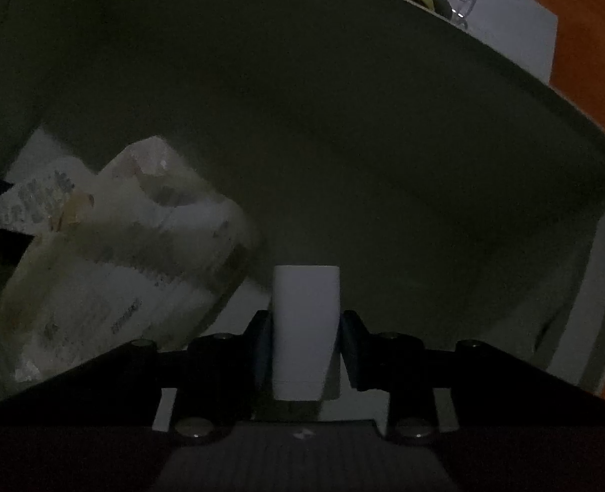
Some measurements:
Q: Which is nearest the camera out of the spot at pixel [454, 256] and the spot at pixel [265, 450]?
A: The spot at pixel [265, 450]
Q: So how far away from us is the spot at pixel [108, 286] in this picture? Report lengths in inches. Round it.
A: 7 inches
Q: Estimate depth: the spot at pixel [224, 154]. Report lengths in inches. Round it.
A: 9 inches
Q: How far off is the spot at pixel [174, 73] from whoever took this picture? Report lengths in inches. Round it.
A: 9 inches
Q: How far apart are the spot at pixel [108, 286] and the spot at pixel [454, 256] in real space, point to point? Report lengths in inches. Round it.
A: 8 inches
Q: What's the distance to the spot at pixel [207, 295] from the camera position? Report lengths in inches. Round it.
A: 8 inches
